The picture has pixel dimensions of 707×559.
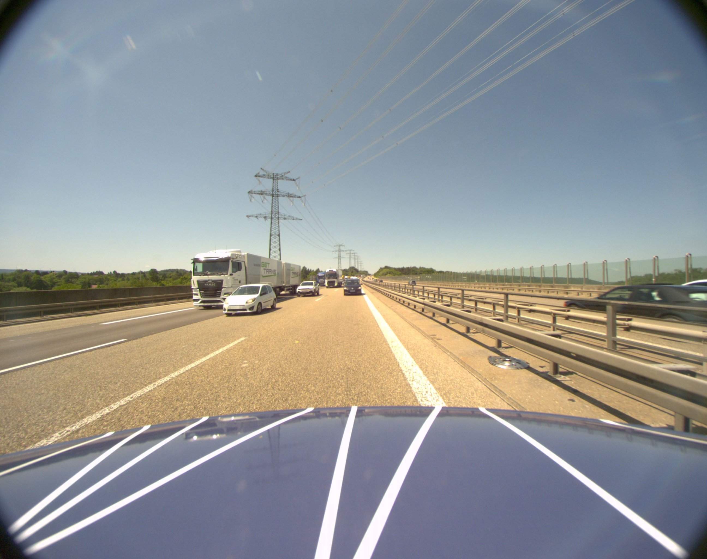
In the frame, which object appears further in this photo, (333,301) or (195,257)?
(333,301)

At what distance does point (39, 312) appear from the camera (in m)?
12.0

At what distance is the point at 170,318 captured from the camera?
1255 centimetres

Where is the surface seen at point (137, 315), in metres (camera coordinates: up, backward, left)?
(-1.89, -13.93, 12.20)

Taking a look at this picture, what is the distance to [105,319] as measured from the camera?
503 inches

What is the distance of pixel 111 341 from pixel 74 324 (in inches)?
253

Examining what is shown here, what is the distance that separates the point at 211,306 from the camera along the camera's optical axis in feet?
48.5

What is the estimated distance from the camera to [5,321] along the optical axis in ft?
36.3

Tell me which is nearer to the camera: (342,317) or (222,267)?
(342,317)

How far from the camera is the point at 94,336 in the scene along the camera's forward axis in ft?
27.8

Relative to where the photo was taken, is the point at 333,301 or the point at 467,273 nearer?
the point at 333,301

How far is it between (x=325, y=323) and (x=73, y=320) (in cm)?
1384

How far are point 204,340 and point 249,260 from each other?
10.9 m

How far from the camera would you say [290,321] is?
403 inches

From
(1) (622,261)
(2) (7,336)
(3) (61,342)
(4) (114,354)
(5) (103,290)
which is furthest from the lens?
(1) (622,261)

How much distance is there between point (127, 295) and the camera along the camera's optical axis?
17901mm

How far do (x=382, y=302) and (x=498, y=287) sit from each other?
3415 cm

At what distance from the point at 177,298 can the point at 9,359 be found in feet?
55.0

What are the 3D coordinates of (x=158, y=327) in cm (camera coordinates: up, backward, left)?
(-180, -995, 788)

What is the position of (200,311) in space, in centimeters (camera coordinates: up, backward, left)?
(-179, -1542, 961)

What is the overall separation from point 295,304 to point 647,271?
28.7 metres

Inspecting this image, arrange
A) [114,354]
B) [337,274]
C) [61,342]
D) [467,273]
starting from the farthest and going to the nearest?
[467,273]
[337,274]
[61,342]
[114,354]

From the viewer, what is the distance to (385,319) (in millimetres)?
9967
